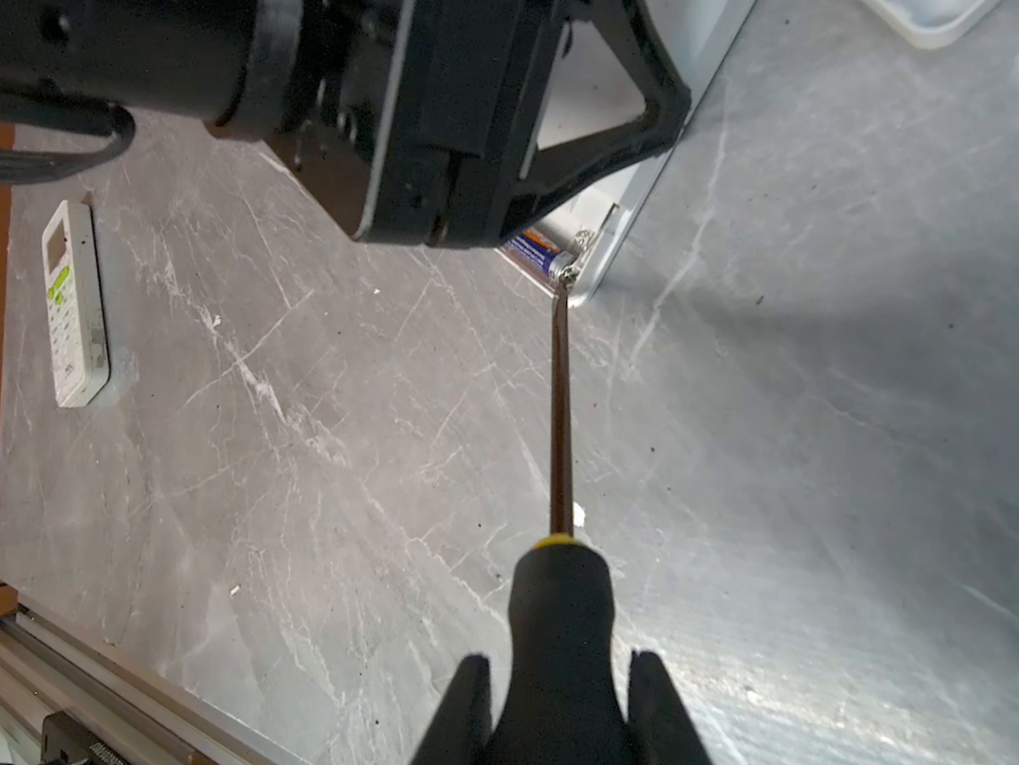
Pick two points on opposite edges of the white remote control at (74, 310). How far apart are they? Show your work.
Physical span ~ 14.6 cm
Opposite edges: (64, 200), (84, 404)
Span in the image = sqrt((84 - 64)**2 + (404 - 200)**2) = 205 px
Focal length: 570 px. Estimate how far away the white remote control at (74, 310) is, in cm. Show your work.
Depth = focal length * physical span / span in the image = 570 * 14.6 / 205 = 40.6 cm
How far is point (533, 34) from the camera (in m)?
0.102
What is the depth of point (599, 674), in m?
0.079
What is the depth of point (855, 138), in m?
0.151
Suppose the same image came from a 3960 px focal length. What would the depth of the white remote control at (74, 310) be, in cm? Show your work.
Depth = focal length * physical span / span in the image = 3960 * 14.6 / 205 = 282.0 cm
